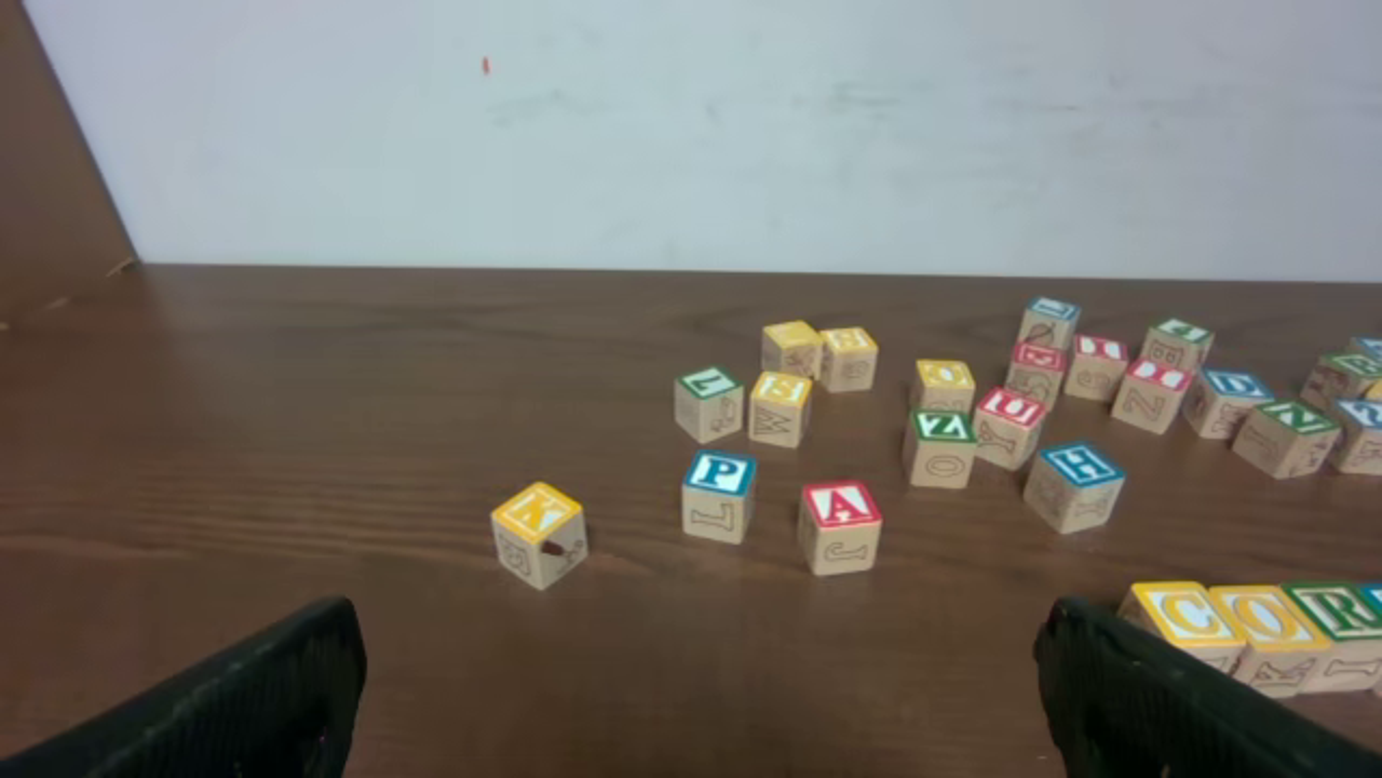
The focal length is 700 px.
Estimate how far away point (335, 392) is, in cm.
45.4
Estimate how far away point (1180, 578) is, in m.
0.32
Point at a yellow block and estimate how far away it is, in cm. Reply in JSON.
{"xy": [540, 508], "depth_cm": 31.6}
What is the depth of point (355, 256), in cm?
62.9
